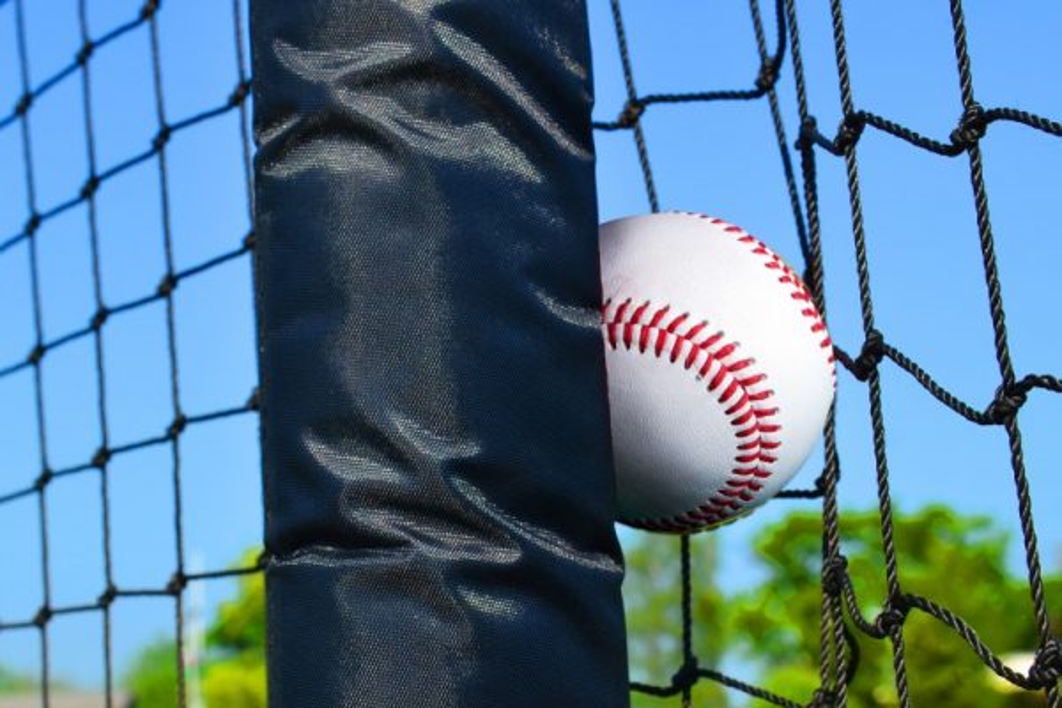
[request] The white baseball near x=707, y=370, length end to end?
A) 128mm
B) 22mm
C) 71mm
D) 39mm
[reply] C
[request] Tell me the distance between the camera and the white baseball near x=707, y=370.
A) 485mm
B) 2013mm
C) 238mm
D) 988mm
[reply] A
